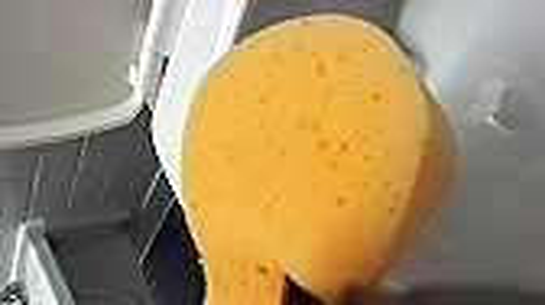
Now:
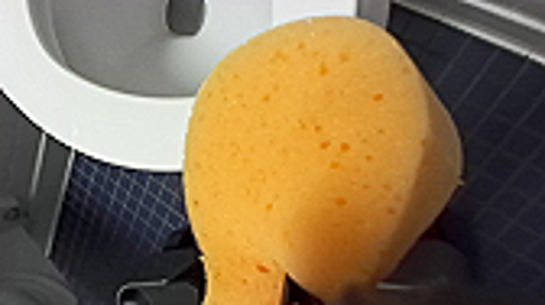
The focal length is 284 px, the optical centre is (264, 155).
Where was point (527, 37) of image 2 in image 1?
out of view
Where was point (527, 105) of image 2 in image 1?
out of view
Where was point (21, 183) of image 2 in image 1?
[136, 197]
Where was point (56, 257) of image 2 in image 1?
[149, 264]
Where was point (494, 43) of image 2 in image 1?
out of view
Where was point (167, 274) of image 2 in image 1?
out of view
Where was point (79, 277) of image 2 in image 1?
[165, 291]
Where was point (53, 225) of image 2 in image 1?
[153, 235]
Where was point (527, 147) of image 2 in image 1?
out of view
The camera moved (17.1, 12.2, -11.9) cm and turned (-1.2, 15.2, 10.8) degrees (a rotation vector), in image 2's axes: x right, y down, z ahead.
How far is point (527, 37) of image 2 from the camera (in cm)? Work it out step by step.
In image 1: out of view, so can't triangulate
Depth by eye: about 50.5 cm
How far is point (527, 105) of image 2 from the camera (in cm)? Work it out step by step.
In image 1: out of view, so can't triangulate
Depth by eye: about 52.6 cm
